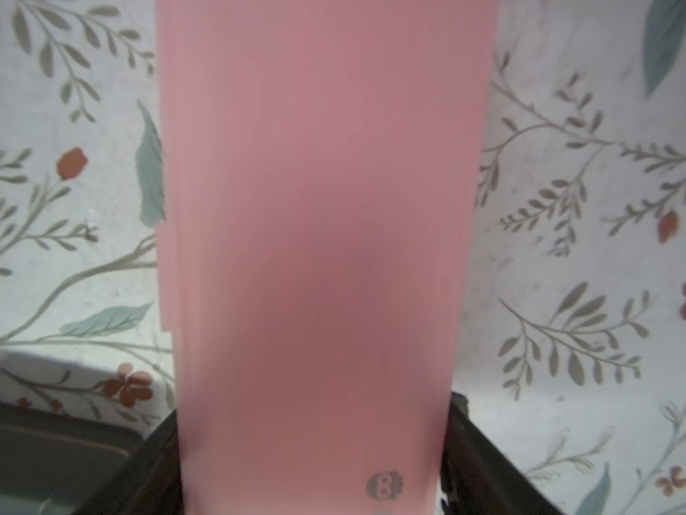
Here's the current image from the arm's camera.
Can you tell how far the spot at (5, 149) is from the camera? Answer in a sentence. In camera coordinates, the spot at (5, 149) has a depth of 0.077 meters.
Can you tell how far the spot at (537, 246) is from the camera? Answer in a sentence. In camera coordinates, the spot at (537, 246) has a depth of 0.111 meters.
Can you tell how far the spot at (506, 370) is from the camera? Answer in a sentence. In camera coordinates, the spot at (506, 370) has a depth of 0.121 meters.
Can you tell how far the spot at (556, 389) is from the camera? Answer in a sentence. In camera coordinates, the spot at (556, 389) has a depth of 0.126 meters.
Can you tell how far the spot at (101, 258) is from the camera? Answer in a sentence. In camera coordinates, the spot at (101, 258) has a depth of 0.088 meters.
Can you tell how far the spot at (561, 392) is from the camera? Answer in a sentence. In camera coordinates, the spot at (561, 392) has a depth of 0.127 meters.
